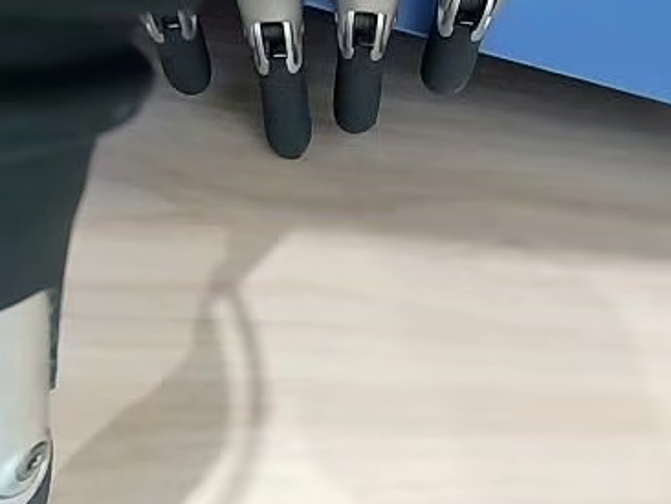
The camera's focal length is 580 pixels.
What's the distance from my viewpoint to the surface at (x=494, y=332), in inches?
About 6.8 inches from the camera.
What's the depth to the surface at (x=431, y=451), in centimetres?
14.3 centimetres from the camera.
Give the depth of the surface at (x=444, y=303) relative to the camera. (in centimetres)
That's 17.1 centimetres.
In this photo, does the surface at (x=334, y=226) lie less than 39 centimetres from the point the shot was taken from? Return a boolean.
true
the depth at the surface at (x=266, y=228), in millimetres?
164 millimetres from the camera.
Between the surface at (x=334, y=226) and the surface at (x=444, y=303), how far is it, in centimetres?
roughly 3.8 centimetres
